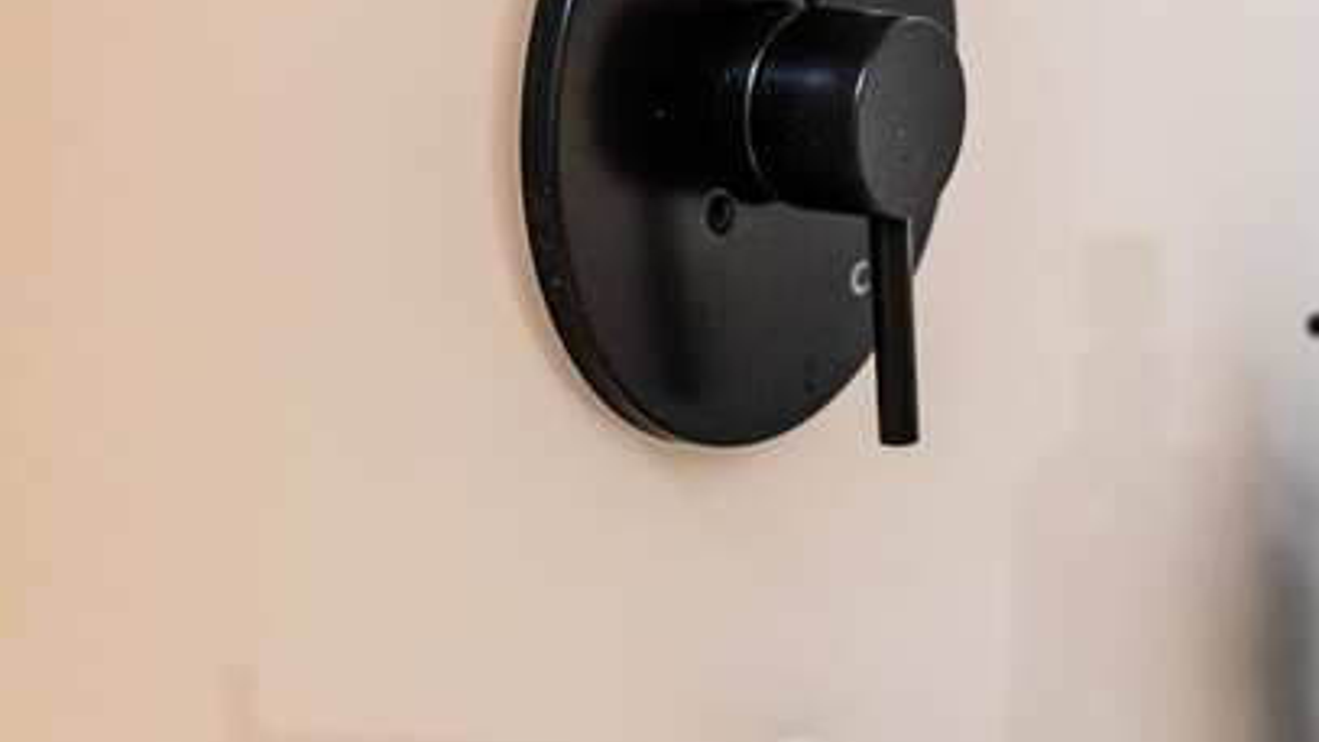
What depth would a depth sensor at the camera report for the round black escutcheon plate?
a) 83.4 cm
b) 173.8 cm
a
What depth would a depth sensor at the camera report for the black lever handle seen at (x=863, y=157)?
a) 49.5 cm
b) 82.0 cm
b
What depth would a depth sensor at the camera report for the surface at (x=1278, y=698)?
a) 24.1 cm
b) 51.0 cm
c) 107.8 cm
c
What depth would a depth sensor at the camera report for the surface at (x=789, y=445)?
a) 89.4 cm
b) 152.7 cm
a
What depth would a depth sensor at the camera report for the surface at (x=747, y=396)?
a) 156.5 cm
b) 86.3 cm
b
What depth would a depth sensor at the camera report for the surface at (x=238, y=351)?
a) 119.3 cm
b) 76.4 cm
b
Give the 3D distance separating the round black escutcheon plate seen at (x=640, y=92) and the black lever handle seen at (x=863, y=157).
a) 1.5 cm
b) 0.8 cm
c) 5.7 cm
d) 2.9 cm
c
